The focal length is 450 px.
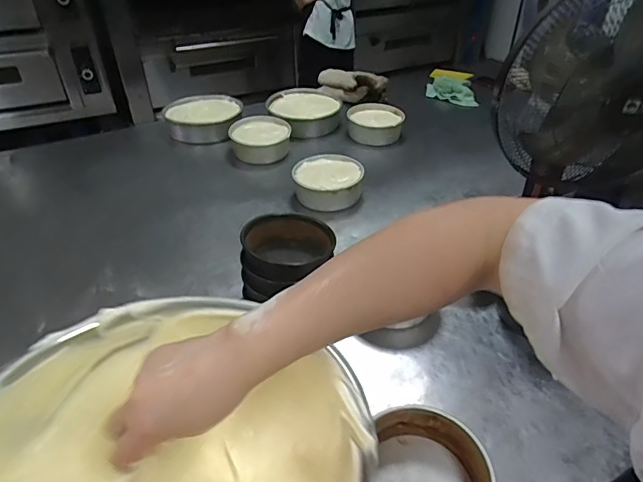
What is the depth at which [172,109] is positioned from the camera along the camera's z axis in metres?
1.530

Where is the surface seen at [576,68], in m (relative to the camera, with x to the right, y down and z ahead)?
(0.505, -0.341, 0.887)

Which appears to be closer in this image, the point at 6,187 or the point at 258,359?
the point at 258,359

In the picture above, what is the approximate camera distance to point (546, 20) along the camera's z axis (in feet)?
2.752

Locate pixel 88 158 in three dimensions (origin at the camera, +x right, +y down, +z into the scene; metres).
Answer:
(-0.806, -0.285, 1.592)

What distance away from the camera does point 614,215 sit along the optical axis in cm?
26.3

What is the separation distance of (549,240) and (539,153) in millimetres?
875

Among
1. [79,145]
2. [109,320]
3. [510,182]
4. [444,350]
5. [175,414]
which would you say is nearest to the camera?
[175,414]

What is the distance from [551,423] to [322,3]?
2.407 m

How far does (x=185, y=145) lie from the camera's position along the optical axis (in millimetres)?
1576

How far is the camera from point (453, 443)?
2.211 ft

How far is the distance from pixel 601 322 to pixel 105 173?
1535 millimetres

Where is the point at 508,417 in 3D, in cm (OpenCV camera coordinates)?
(30.5, 28.8, 73.5)

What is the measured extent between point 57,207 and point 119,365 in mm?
1055

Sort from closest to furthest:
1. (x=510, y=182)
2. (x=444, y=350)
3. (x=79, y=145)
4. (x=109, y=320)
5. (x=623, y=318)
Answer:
1. (x=623, y=318)
2. (x=109, y=320)
3. (x=444, y=350)
4. (x=510, y=182)
5. (x=79, y=145)

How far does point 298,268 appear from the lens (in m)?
0.760

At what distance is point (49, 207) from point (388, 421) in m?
1.251

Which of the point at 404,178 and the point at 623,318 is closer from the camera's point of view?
the point at 623,318

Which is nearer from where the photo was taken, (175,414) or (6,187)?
(175,414)

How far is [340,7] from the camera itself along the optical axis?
2.571m

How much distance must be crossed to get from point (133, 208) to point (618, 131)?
48.15 inches

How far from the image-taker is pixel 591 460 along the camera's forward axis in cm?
67.9

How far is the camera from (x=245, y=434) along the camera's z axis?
524 mm
